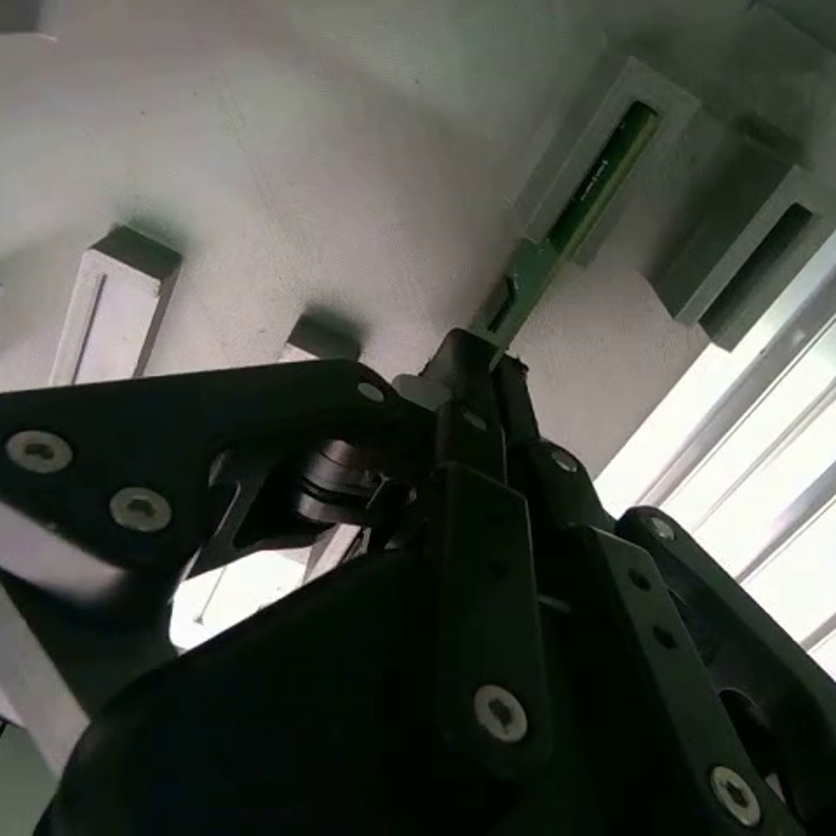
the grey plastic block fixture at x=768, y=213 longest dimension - 3 cm
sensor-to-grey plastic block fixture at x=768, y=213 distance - 13 cm
